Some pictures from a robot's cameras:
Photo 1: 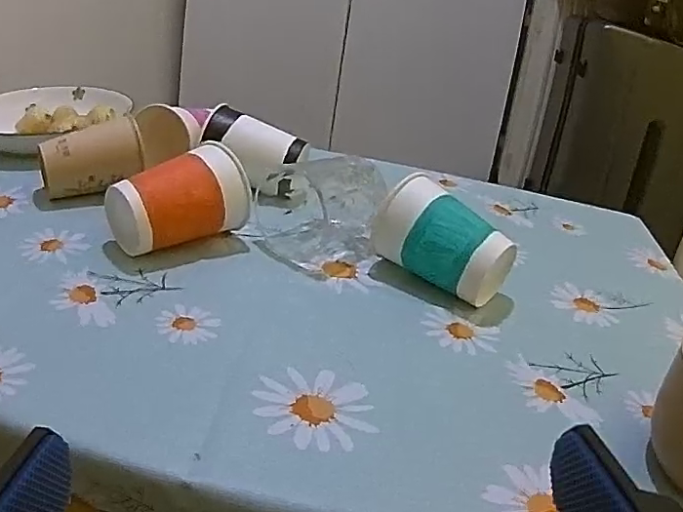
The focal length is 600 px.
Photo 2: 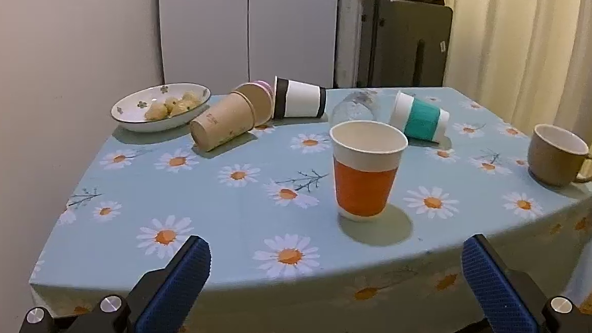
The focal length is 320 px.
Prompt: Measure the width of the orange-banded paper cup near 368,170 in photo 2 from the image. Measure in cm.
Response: Around 6.5 centimetres, I'd say.

